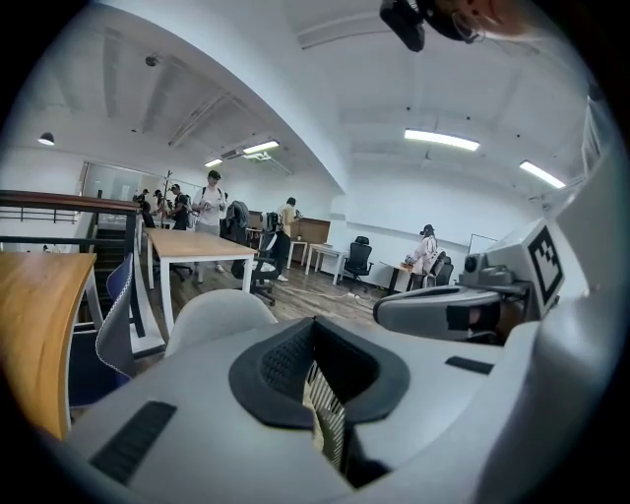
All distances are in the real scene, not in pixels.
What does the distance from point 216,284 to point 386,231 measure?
3.712 m

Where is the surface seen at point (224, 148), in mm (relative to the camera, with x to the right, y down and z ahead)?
(-3038, -3465, 4006)

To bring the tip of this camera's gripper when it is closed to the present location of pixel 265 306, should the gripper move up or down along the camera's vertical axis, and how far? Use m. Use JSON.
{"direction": "down", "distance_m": 0.138}

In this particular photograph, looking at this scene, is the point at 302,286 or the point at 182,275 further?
the point at 302,286

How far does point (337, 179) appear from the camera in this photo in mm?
2879

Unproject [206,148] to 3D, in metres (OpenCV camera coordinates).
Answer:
(-3.841, -3.624, 3.954)

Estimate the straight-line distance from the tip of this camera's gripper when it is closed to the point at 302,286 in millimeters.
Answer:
2635

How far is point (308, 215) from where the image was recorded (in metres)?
4.243

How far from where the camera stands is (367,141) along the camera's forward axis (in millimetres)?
2917

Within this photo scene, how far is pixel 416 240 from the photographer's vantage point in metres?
3.192

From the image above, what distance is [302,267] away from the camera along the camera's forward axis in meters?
4.129

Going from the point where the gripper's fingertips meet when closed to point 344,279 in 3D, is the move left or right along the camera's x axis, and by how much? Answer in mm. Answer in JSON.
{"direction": "right", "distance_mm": 769}

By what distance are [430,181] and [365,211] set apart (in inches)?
74.01

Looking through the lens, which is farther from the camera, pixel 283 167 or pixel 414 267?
pixel 283 167

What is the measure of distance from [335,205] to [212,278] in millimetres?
3289

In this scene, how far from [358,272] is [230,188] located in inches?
228.71

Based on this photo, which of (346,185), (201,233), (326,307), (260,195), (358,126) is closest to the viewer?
(201,233)

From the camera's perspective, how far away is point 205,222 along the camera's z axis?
197.2 cm

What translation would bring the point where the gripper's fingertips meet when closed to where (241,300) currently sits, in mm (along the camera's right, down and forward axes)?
(-233, 105, 309)

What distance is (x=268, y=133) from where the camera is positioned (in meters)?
3.233

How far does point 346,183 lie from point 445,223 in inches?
104.70

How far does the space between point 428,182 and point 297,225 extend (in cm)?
377.1

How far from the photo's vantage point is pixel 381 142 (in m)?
2.797

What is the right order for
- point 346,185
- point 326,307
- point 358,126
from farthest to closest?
point 346,185 > point 358,126 > point 326,307

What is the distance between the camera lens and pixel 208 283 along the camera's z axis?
183.6cm

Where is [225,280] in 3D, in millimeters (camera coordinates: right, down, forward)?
(-1410, 484, 2139)

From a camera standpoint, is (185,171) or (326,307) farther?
(185,171)
